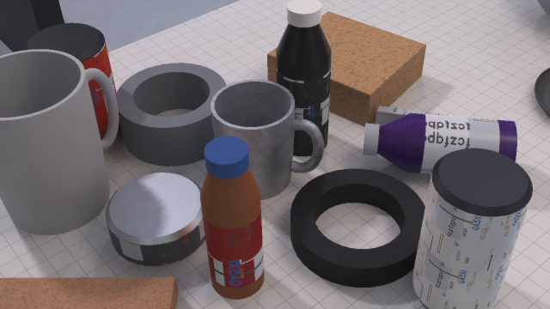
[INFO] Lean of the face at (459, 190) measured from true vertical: 90 deg
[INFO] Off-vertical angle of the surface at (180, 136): 0 deg
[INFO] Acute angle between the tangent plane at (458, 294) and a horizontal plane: 90 deg
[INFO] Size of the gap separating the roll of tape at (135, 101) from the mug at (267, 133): 19 mm
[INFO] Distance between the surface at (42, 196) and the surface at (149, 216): 90 mm
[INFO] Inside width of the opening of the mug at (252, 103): 67 mm
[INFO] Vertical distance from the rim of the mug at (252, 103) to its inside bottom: 77 mm
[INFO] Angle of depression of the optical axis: 41 deg
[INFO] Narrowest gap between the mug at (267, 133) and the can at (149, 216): 30 mm
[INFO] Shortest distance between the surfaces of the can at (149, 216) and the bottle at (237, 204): 22 mm
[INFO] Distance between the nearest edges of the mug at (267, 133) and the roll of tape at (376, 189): 9 mm
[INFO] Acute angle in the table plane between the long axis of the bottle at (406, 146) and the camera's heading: 80 deg
